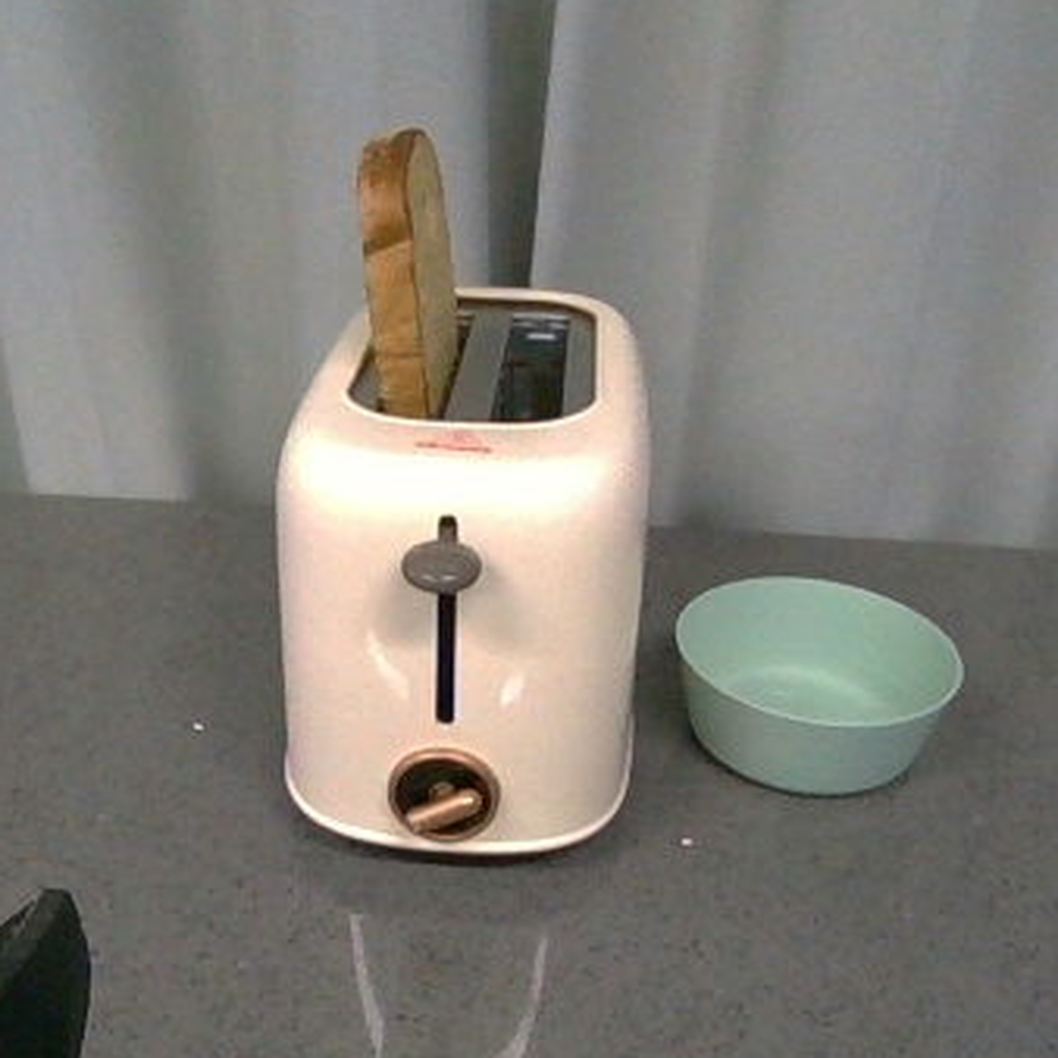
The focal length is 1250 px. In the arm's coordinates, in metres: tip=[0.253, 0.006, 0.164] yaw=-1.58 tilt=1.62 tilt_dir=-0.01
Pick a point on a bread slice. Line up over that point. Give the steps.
Bread slice: at (411, 277)
Going straight down, the gripper lands: below the image
Offset right in the image ≈ -0.025 m
Offset up in the image ≈ 0.365 m
Image right, in the arm's axes = (cos(yaw), sin(yaw)) = (cos(-1.58), sin(-1.58)) = (-0.009, -1.000)
Image up, in the arm's axes = (-sin(yaw), cos(yaw)) = (1.000, -0.009)
Move = offset right * image right + offset up * image up = -0.025 * (-0.009, -1.000) + 0.365 * (1.000, -0.009) = (0.365, 0.022) m
Goal = tip + move = (0.253, 0.006) + (0.365, 0.022) = (0.618, 0.028) m
Length of the move = sqrt(0.365^2 + 0.022^2) = 0.366 m
Lined up before moving (within 0.02 m)? 0.366 >= 0.02, so no
